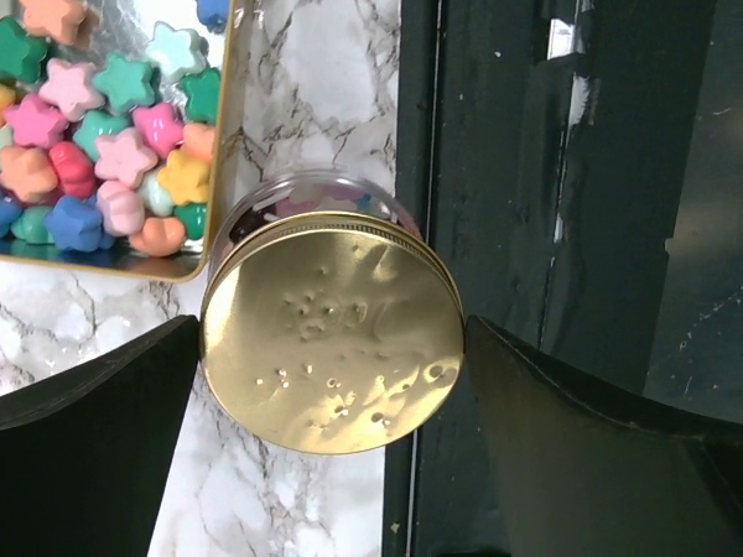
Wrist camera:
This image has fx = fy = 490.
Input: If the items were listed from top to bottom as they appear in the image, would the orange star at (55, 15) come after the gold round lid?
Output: No
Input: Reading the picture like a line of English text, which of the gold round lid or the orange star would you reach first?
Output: The orange star
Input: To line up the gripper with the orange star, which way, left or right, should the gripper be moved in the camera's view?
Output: Left
